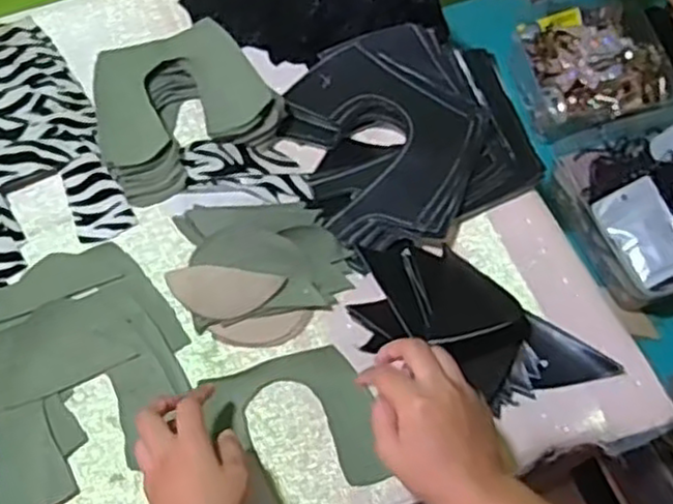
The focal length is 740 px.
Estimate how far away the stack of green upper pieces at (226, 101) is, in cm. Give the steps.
Edge pixels: (102, 160), (253, 65)
Physical size ≈ 16.9 cm
Size in pixels = √((253 − 102)² + (160 − 65)²) = 178 px
Distance from the camera = focal length × physical size / size in pixels = 740 × 16.9 / 178 = 70.3 cm
